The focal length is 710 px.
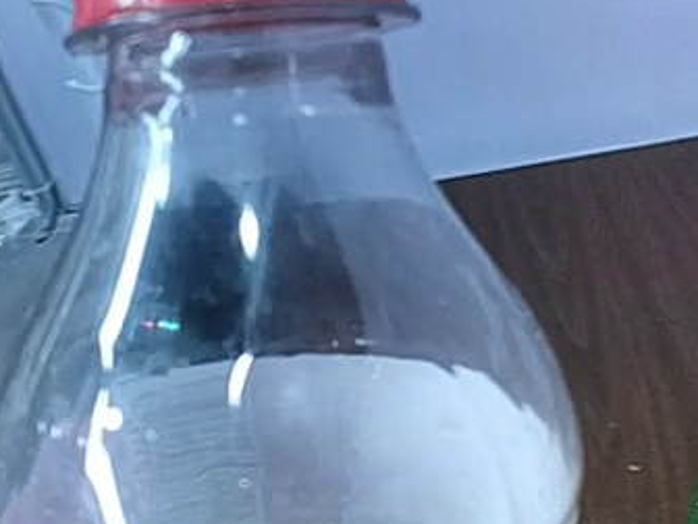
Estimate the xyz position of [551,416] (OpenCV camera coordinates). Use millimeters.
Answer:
(20, 16, 69)

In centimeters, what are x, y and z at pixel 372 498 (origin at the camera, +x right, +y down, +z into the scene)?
(0.2, 2.0, 5.7)

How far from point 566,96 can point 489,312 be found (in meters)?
0.706

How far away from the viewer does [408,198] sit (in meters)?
0.067

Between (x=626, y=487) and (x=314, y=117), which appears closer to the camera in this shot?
(x=314, y=117)

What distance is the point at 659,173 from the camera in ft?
2.151

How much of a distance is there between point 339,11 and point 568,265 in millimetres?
568

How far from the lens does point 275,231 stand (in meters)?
0.061

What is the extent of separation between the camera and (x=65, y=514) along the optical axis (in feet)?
0.185

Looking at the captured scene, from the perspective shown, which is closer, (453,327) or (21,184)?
(453,327)

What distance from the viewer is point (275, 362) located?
58mm

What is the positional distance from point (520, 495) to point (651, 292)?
1.769ft

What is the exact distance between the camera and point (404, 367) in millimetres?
61

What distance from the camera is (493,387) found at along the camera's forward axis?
65 mm

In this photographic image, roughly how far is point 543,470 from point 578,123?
729 millimetres

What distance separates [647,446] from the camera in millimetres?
447

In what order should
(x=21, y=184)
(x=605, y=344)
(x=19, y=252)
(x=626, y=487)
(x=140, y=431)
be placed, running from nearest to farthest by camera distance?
(x=140, y=431)
(x=626, y=487)
(x=605, y=344)
(x=19, y=252)
(x=21, y=184)

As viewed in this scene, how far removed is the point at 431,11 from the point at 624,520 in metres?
0.488

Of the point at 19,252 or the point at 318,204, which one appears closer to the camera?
the point at 318,204

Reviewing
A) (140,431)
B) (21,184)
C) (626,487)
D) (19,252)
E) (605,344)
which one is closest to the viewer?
(140,431)

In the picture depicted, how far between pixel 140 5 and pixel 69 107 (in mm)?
765

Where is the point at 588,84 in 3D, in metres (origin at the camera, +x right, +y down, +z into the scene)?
(0.257, -0.183, 0.705)

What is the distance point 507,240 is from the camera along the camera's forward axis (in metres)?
0.637
